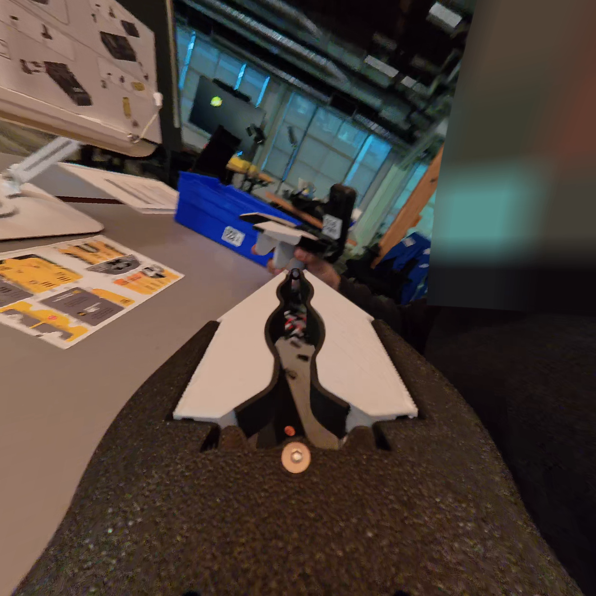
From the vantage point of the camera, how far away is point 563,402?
0.193 m

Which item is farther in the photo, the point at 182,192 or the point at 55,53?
the point at 182,192

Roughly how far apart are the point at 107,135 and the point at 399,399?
0.389m

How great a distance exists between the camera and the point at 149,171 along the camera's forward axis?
6.893 feet

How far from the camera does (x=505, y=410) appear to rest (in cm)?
22.2

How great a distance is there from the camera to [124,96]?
0.306m

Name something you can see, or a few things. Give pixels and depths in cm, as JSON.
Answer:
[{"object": "counter", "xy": [135, 361], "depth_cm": 21.7}]

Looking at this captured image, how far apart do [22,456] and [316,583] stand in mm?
186

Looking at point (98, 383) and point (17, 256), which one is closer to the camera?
point (98, 383)

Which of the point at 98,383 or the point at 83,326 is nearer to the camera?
the point at 98,383

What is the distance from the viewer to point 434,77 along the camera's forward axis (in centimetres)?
357.5

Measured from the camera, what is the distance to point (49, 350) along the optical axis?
190 mm

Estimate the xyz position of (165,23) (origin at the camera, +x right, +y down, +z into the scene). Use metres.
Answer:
(-0.186, -0.386, 0.352)

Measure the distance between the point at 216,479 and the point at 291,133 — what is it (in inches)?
231.98

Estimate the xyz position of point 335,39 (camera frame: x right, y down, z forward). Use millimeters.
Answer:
(567, -3886, 3760)

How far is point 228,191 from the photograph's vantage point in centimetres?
70.3

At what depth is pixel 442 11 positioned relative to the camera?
6.954ft

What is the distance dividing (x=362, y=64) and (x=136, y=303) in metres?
5.269
